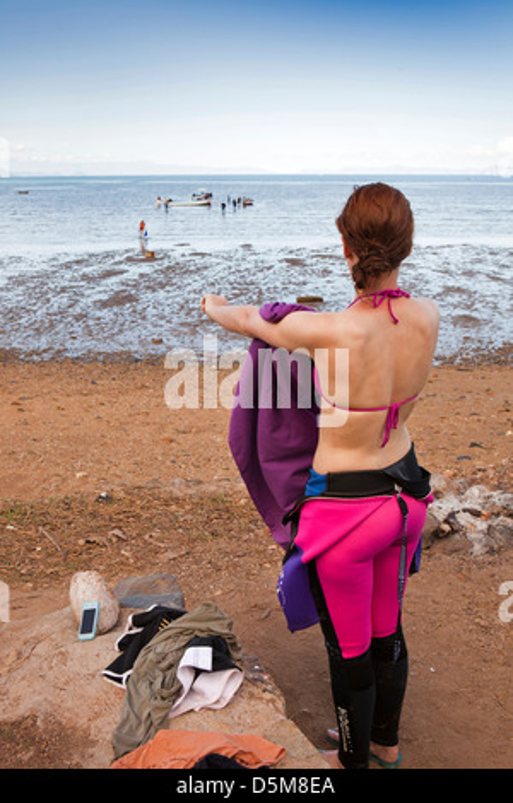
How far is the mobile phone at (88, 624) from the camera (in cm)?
407.8
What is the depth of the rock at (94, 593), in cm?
420.3
